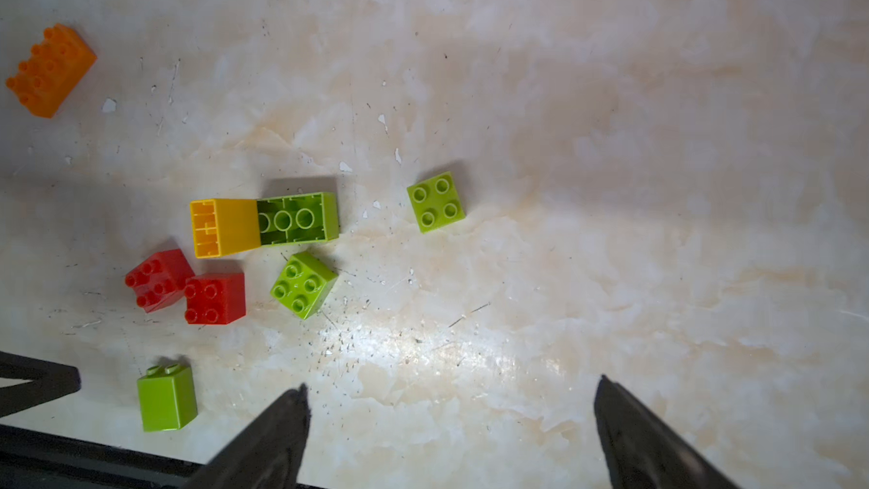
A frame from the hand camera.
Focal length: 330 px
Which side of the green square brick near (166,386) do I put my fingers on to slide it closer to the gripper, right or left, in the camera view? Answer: Left.
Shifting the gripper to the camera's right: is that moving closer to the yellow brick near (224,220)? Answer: No.
